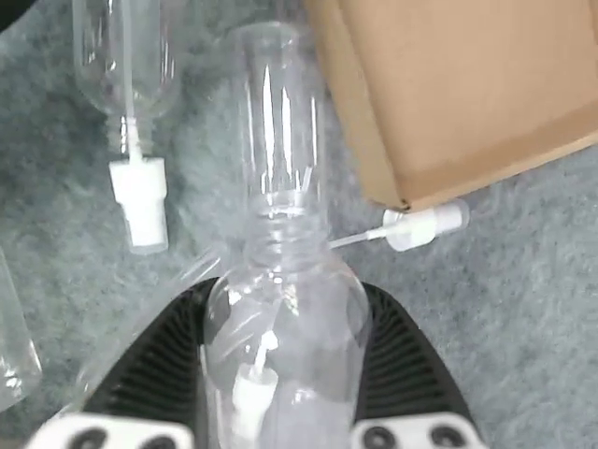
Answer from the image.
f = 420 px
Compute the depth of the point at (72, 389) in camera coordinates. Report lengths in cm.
It's 21.4 centimetres away.
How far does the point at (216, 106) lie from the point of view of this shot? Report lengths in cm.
Estimated at 21.1 centimetres.
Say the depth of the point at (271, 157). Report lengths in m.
Around 0.215 metres.
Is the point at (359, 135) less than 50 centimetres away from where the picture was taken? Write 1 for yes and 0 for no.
1
